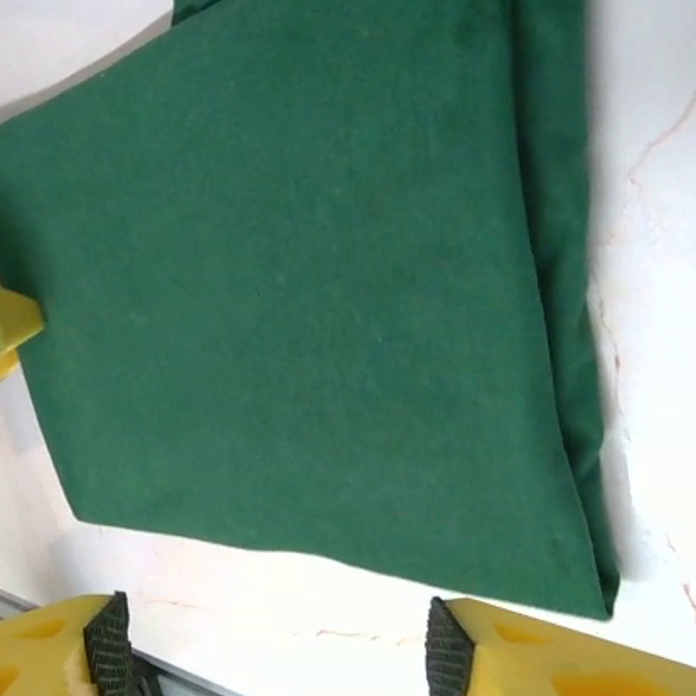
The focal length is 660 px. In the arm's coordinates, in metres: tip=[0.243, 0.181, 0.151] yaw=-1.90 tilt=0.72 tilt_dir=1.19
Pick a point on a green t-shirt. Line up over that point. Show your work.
Green t-shirt: pixel (307, 290)
Spot straight below the gripper: (590, 362)
Gap right in the picture ≈ -0.099 m
Gap up in the picture ≈ 0.002 m
Picture right, in the arm's axes = (cos(yaw), sin(yaw)) = (cos(-1.90), sin(-1.90)) = (-0.323, -0.946)
Picture up, in the arm's axes = (-sin(yaw), cos(yaw)) = (0.946, -0.323)
Move = gap right * picture right + gap up * picture up = -0.099 * (-0.323, -0.946) + 0.002 * (0.946, -0.323) = (0.034, 0.093) m
Goal = tip + move = (0.243, 0.181) + (0.034, 0.093) = (0.277, 0.274) m
Length of the move = sqrt(0.034^2 + 0.093^2) = 0.099 m
Lined up already (within 0.02 m)? 0.099 >= 0.02, so no
